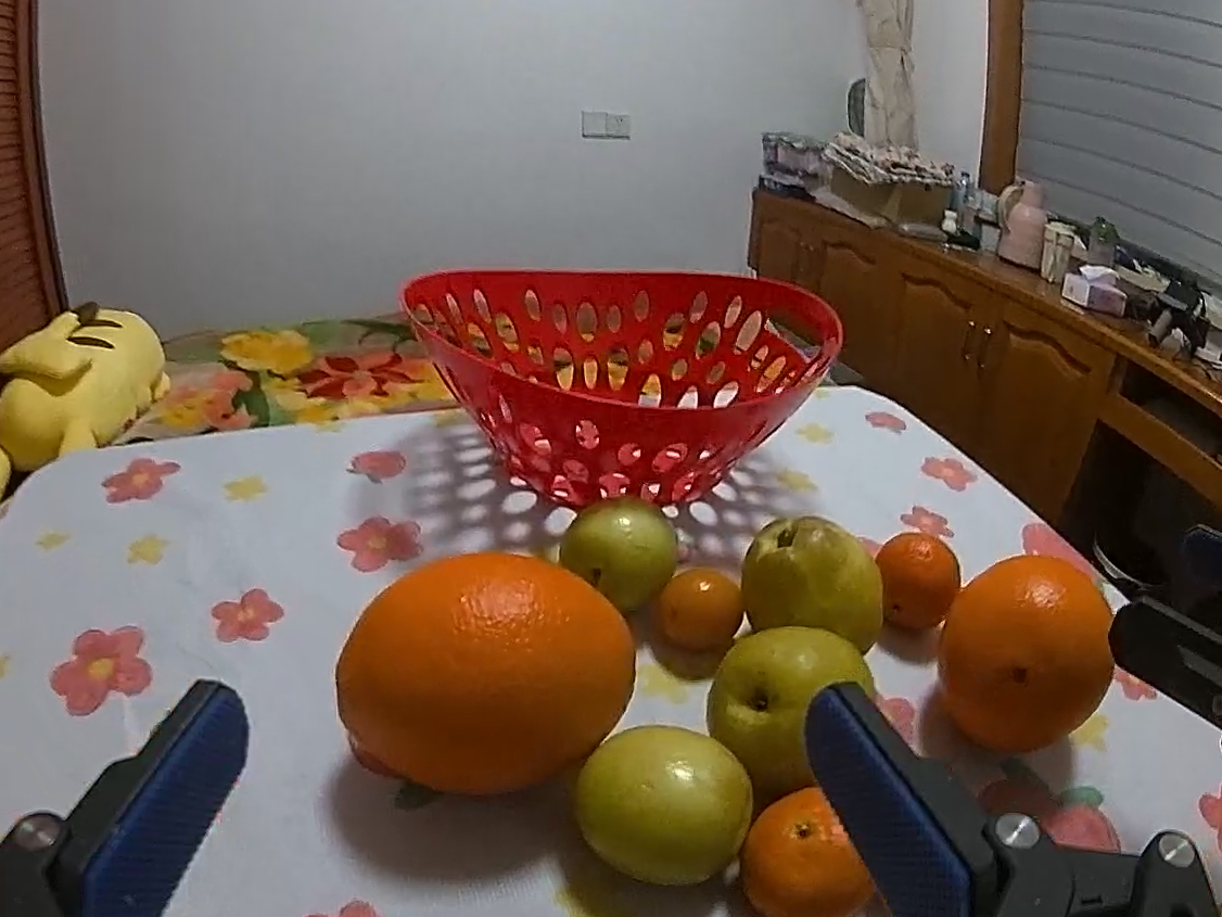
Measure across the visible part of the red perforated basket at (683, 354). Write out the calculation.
Actual size ≈ 17.3 cm
Edge pixels: (450, 387), (809, 392)
Size in pixels = sqrt((809 - 450)^2 + (392 - 387)^2) = 359 px
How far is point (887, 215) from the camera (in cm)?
158.2
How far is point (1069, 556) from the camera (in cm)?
32.4
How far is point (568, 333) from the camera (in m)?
0.461
